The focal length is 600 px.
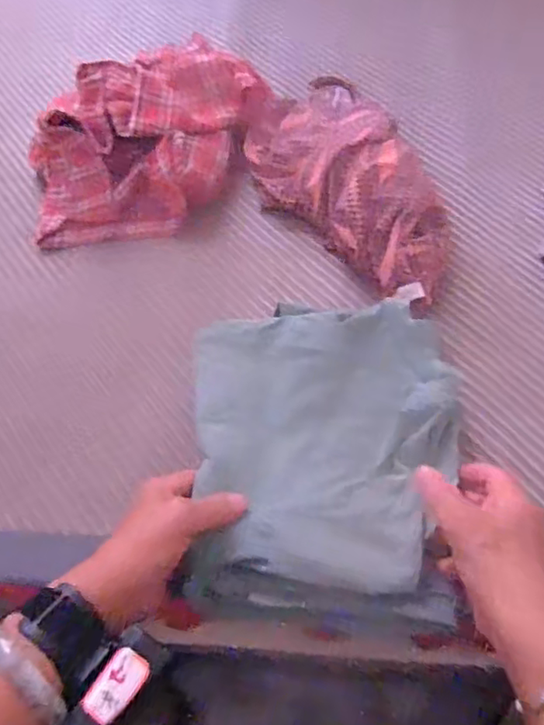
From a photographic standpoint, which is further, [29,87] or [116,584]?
[29,87]

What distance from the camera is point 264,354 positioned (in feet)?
1.752

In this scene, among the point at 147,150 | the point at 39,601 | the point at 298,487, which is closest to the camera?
the point at 39,601

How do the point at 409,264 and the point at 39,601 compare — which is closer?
the point at 39,601

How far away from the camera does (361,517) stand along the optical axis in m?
0.455

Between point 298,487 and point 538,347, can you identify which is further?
point 538,347

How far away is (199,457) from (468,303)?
300 millimetres

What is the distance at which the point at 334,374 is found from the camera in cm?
52.3

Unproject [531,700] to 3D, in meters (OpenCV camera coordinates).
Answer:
(0.145, 0.188, 0.341)

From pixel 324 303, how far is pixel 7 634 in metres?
0.434

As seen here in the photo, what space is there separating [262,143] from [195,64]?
12.7 cm

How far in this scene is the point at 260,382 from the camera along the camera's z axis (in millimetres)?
524

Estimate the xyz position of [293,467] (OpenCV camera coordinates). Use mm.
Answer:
(18, 85, 489)

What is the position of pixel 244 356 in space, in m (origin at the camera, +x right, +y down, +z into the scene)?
(-0.025, -0.006, 0.532)

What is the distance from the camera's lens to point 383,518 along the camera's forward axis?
0.453 m

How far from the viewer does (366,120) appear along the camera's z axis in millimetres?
608

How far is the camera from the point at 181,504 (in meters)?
0.429

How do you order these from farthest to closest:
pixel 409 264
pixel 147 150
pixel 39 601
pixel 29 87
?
pixel 29 87 → pixel 147 150 → pixel 409 264 → pixel 39 601

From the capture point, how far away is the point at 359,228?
56.8 cm

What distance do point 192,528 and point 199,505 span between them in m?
0.017

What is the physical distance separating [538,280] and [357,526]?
1.051 ft

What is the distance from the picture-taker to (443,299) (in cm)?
57.9

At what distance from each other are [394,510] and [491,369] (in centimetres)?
17.7
